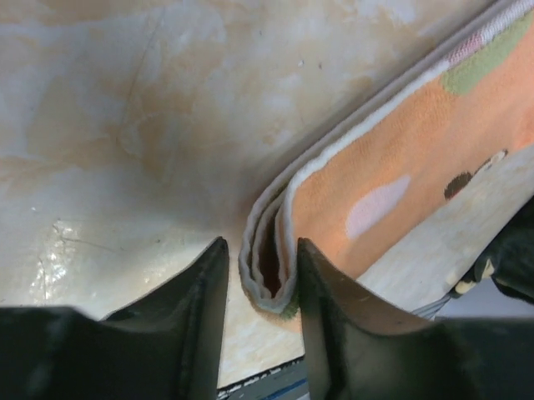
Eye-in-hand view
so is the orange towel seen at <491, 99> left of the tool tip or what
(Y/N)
N

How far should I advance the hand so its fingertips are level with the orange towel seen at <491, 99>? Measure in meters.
About 0.085 m along the axis.

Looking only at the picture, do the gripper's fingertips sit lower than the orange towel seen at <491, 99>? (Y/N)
Y.

